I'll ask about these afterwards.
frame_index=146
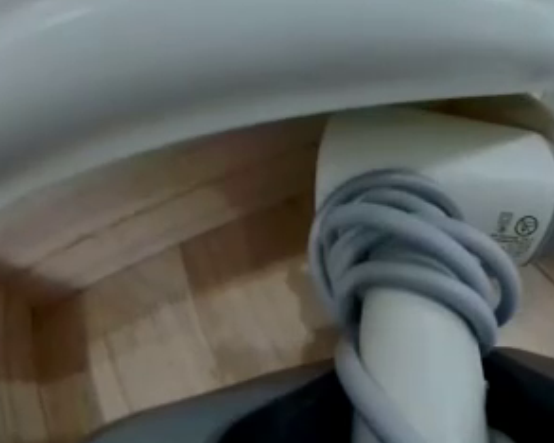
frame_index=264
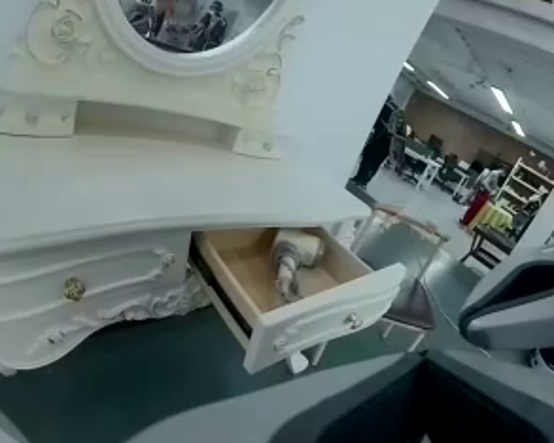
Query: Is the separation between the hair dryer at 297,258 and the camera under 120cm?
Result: Yes
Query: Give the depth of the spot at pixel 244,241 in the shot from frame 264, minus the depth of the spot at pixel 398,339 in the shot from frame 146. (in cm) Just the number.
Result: 64
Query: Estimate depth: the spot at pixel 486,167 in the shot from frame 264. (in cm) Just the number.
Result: 426
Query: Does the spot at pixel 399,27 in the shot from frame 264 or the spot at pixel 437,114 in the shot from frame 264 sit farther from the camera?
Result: spot at pixel 437,114 in the shot from frame 264
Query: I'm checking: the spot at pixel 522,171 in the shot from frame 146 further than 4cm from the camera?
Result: Yes
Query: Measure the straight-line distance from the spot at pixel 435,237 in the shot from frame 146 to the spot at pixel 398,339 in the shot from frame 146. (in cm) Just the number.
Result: 3
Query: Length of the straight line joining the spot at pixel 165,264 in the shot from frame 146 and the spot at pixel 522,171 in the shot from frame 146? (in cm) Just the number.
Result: 18
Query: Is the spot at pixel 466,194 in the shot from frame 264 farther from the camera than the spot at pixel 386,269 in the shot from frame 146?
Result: Yes
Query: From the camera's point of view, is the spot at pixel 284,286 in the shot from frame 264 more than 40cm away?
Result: Yes
